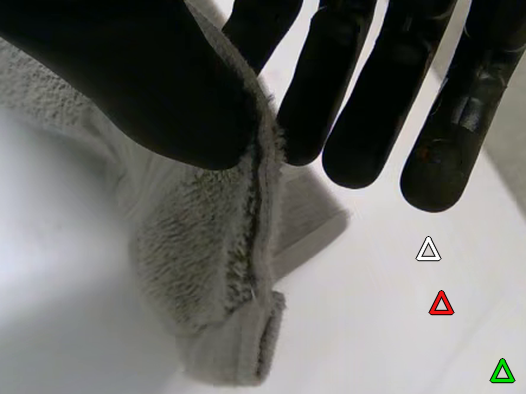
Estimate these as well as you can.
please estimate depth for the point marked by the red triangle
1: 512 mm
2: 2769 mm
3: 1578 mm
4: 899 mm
1
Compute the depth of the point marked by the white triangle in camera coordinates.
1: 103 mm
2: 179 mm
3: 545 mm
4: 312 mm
3
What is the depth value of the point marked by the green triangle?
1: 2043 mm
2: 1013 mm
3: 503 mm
3
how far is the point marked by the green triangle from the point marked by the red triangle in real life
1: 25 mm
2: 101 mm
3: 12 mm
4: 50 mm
2
